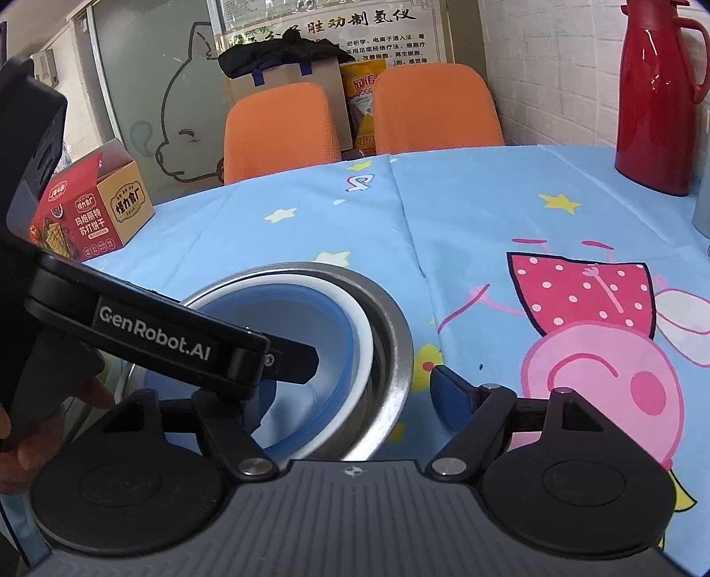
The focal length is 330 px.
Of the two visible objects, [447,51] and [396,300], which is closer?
[396,300]

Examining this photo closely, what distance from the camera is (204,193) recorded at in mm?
502

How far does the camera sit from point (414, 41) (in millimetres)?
1010

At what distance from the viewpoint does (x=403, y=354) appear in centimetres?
12.2

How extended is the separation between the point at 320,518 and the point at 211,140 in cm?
160.9

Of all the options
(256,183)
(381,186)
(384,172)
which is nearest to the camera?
(381,186)

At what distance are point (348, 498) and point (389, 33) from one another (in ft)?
4.594

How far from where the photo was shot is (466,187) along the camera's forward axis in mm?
339

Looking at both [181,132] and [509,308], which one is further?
[181,132]

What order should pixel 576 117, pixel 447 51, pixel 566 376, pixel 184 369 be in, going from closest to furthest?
1. pixel 184 369
2. pixel 566 376
3. pixel 576 117
4. pixel 447 51

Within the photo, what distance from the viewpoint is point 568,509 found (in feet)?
0.123

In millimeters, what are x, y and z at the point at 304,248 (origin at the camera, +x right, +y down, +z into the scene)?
(-45, -36, 287)

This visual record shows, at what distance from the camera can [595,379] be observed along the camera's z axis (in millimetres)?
133

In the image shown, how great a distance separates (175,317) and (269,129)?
2.948 ft

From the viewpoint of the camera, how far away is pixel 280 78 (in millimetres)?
970

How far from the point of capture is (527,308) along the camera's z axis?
0.183 meters

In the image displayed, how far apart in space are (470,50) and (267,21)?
81.9 centimetres

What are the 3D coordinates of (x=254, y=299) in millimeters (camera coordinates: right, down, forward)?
(-49, 5, 154)

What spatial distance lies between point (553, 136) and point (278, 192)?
748mm

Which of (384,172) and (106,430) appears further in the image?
(384,172)

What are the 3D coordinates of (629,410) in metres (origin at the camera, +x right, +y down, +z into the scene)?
(0.135, 0.060, 0.113)

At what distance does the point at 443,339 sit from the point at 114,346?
15.2 centimetres

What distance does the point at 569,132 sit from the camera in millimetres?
617
